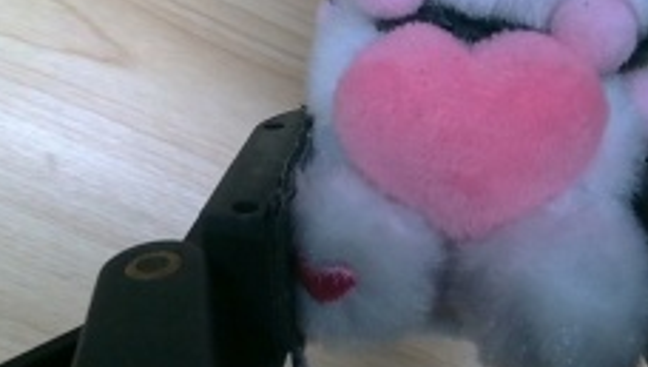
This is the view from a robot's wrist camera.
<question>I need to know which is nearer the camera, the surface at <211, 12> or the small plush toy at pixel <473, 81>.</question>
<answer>The small plush toy at pixel <473, 81> is the nearer one.</answer>
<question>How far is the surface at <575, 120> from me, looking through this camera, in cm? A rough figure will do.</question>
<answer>7 cm.</answer>
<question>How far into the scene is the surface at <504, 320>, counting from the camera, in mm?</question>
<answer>Close to 69 mm.</answer>
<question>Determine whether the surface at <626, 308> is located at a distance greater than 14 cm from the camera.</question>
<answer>Nope</answer>
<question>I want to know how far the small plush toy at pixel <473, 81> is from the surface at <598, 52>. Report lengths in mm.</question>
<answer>I'd say 15 mm.</answer>
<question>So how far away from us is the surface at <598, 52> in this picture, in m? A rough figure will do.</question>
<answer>Around 0.07 m.</answer>
